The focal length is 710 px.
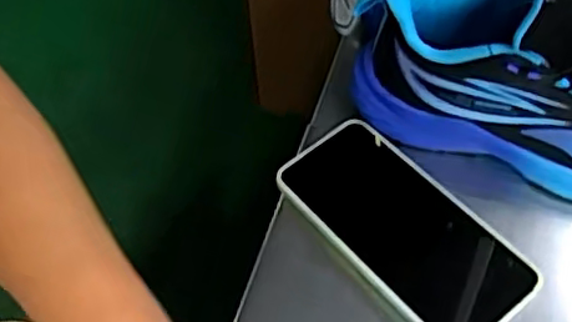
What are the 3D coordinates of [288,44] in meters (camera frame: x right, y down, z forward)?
(0.003, -0.192, 1.163)

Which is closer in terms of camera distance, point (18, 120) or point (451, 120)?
point (18, 120)

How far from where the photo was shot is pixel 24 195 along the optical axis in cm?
28.3

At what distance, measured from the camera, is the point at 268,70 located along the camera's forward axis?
1.214 m

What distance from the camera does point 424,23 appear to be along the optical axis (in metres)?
0.456

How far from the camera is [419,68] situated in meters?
0.426

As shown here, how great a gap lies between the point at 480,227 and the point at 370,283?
7.4 cm

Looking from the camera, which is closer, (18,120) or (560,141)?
(18,120)

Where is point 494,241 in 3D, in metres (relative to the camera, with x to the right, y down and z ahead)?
(0.124, 0.048, 0.431)

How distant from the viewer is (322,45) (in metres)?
1.135

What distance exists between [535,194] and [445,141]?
0.066 metres

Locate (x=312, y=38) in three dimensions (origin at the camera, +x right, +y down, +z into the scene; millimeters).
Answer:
(41, -197, 1134)

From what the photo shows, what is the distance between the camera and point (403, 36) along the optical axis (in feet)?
1.397

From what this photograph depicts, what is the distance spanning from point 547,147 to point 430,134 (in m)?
0.072

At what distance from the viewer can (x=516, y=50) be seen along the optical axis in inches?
15.25

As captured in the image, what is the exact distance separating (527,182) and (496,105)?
0.066 meters

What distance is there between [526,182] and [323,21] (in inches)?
26.87

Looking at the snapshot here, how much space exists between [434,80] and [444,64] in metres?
0.014

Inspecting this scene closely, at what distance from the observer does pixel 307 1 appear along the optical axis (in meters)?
1.086

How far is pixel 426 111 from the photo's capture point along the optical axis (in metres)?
0.455
